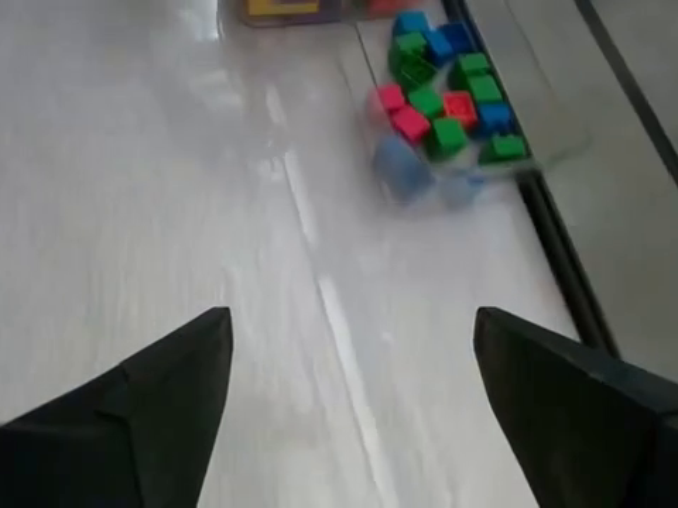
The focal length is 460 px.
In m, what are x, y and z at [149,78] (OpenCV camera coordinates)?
(-0.205, -0.190, 0.475)

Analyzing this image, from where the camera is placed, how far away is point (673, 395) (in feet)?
0.219

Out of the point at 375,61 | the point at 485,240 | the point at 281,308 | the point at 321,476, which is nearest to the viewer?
the point at 321,476

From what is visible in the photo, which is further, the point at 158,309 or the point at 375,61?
the point at 375,61

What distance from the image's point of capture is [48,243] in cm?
39.9

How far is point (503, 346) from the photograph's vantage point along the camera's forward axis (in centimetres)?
9.5

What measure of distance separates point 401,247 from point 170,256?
0.742 feet

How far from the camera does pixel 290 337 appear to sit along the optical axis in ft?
1.354

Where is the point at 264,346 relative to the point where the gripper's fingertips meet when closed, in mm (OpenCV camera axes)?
(-70, 65, 296)

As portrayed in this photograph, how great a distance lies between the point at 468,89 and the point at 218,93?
27.3cm

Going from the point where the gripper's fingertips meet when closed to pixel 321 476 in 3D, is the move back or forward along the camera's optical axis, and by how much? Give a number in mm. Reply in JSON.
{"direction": "forward", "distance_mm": 269}

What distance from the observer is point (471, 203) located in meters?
0.493

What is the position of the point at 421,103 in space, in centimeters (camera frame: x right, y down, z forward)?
(8.7, -15.9, 48.8)

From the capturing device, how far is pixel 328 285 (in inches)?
17.14

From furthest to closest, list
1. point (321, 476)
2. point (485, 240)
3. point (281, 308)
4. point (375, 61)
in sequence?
point (375, 61)
point (485, 240)
point (281, 308)
point (321, 476)

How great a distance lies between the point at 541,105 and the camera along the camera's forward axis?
541mm

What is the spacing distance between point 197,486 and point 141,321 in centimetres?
34.6

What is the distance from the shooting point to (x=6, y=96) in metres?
0.438

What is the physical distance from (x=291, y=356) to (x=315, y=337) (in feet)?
0.091

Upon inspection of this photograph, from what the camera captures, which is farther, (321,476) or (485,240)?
(485,240)

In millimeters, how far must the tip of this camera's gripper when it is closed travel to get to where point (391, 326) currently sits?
331

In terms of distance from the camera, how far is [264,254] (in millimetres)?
434

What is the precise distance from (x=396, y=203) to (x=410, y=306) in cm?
10.9

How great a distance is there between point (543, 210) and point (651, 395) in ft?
1.523

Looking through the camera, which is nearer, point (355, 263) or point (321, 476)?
point (321, 476)

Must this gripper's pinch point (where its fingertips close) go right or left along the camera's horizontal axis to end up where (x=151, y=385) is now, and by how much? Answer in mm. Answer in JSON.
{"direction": "left", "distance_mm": 30}

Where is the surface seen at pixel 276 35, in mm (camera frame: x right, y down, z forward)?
(-74, -254, 523)
